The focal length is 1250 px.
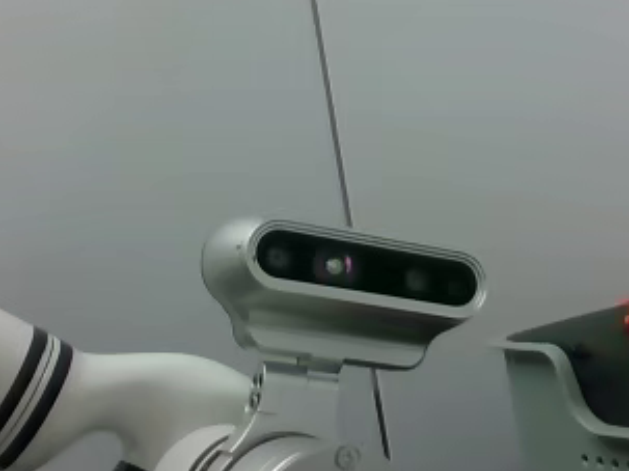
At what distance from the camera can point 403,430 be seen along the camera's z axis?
80.2 centimetres

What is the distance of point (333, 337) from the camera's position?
44.8 centimetres

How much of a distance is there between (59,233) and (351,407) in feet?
0.690

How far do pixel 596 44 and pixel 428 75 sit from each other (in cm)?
11.7

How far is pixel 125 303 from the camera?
2.536 ft

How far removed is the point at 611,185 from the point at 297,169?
210mm

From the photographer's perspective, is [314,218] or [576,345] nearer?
[576,345]

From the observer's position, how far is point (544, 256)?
81.4cm

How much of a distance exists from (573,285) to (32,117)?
358 mm

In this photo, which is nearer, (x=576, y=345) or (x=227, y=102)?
(x=576, y=345)

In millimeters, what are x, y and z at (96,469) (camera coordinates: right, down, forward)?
(-131, 142, 775)

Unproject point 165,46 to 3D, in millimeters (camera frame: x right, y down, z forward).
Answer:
(-90, -115, 771)

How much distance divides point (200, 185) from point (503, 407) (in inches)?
9.54

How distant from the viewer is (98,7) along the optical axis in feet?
2.510

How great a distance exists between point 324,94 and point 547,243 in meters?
0.175

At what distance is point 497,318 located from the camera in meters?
0.810

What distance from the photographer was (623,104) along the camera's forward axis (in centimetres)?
82.0

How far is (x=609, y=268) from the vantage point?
2.695 feet

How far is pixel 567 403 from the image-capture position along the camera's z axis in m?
0.554

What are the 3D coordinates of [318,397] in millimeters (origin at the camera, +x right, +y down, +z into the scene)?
(1, 57, 445)
